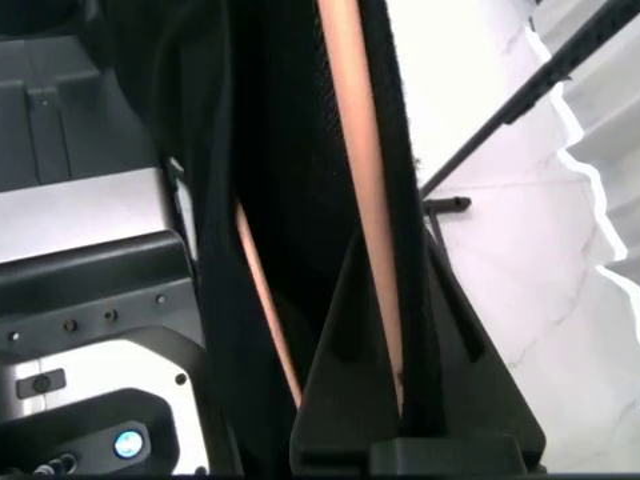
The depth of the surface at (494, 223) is 126.1 centimeters.
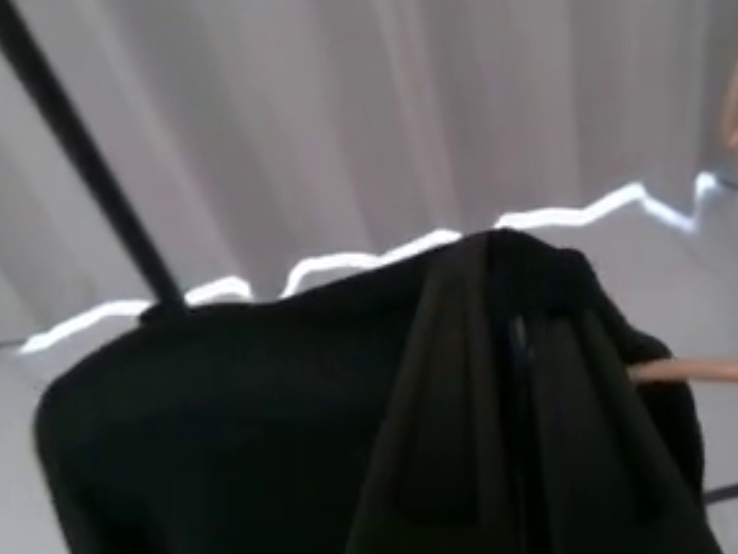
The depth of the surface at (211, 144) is 141.2 centimeters.
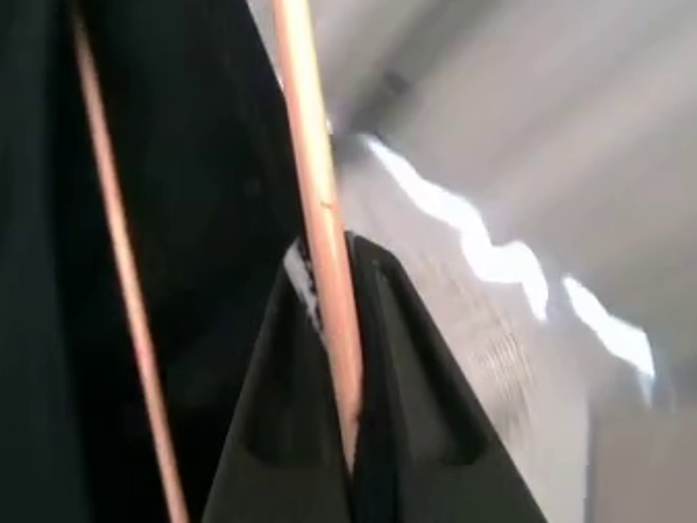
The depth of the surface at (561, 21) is 119.4 centimeters.
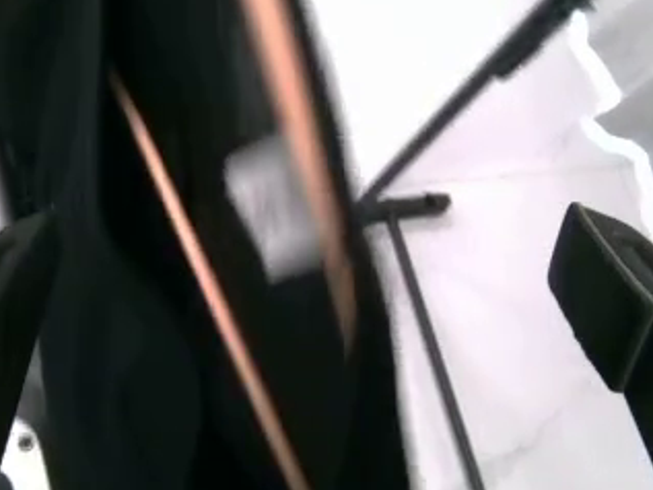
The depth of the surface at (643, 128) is 150.1 centimeters.
